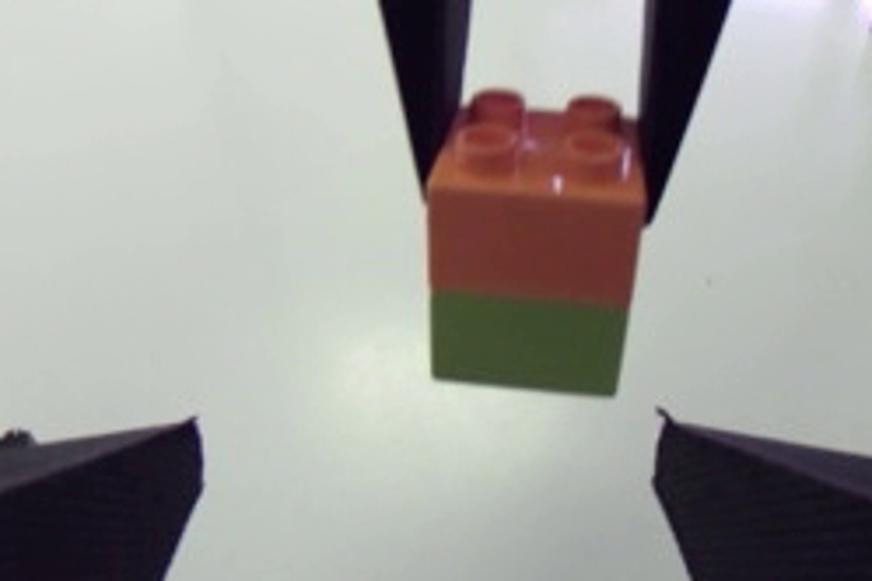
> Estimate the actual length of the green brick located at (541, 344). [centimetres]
around 3.0 cm
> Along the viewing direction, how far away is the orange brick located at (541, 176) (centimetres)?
around 11.3 cm
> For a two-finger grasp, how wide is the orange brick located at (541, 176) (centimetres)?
around 3.0 cm
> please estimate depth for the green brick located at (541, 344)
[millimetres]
around 124 mm
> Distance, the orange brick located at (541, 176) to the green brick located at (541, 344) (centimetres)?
around 2.8 cm
